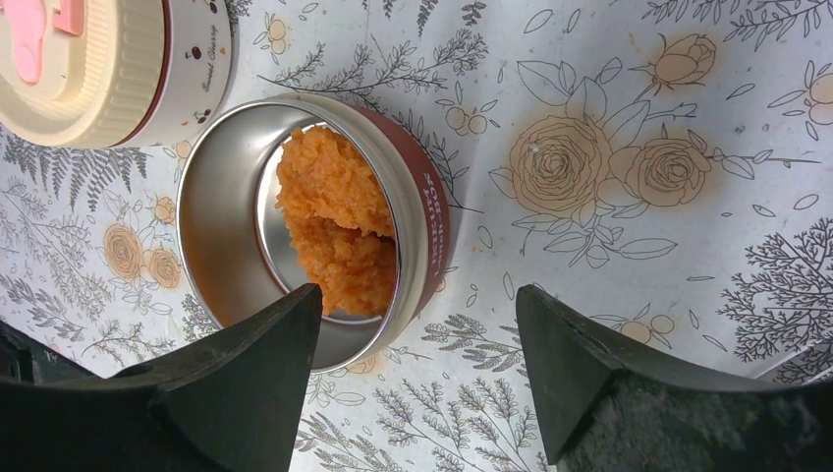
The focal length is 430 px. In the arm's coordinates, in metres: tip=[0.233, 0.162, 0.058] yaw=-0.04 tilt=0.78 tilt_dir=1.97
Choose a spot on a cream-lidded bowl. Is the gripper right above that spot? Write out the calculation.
Cream-lidded bowl: pixel (244, 270)
Going straight down, the gripper lands at: (433, 282)
Offset right in the picture ≈ -0.106 m
Offset up in the picture ≈ -0.008 m (measured parallel to the ground, though from here the point appears above the landing spot)
Picture right, in the arm's axes = (cos(yaw), sin(yaw)) = (cos(-0.04), sin(-0.04)) = (0.999, -0.040)
Picture up, in the arm's axes = (-sin(yaw), cos(yaw)) = (0.040, 0.999)
Move = offset right × picture right + offset up × picture up = -0.106 × (0.999, -0.040) + (-0.008) × (0.040, 0.999) = (-0.106, -0.004) m
New position = tip + move = (0.233, 0.162) + (-0.106, -0.004) = (0.127, 0.158) m
Distance to move = √((-0.106)² + (-0.004)²) = 0.106 m
Lined up (within 0.02 m)? 0.106 ≥ 0.02, so no
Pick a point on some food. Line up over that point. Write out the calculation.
Food: pixel (331, 199)
Going straight down, the gripper lands at: (433, 282)
Offset right in the picture ≈ -0.041 m
Offset up in the picture ≈ 0.030 m
Picture right, in the arm's axes = (cos(yaw), sin(yaw)) = (cos(-0.04), sin(-0.04)) = (0.999, -0.040)
Picture up, in the arm's axes = (-sin(yaw), cos(yaw)) = (0.040, 0.999)
Move = offset right × picture right + offset up × picture up = -0.041 × (0.999, -0.040) + 0.030 × (0.040, 0.999) = (-0.040, 0.032) m
New position = tip + move = (0.233, 0.162) + (-0.040, 0.032) = (0.193, 0.194) m
Distance to move = √((-0.040)² + 0.032²) = 0.051 m
Lined up before the move (within 0.02 m)? 0.051 ≥ 0.02, so no
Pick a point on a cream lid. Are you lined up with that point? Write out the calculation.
Cream lid: pixel (77, 103)
Going straight down, the gripper lands at: (433, 282)
Offset right in the picture ≈ -0.162 m
Offset up in the picture ≈ 0.072 m
Picture right, in the arm's axes = (cos(yaw), sin(yaw)) = (cos(-0.04), sin(-0.04)) = (0.999, -0.040)
Picture up, in the arm's axes = (-sin(yaw), cos(yaw)) = (0.040, 0.999)
Move = offset right × picture right + offset up × picture up = -0.162 × (0.999, -0.040) + 0.072 × (0.040, 0.999) = (-0.159, 0.078) m
New position = tip + move = (0.233, 0.162) + (-0.159, 0.078) = (0.074, 0.240) m
Distance to move = √((-0.159)² + 0.078²) = 0.177 m
Lined up (within 0.02 m)? 0.177 ≥ 0.02, so no
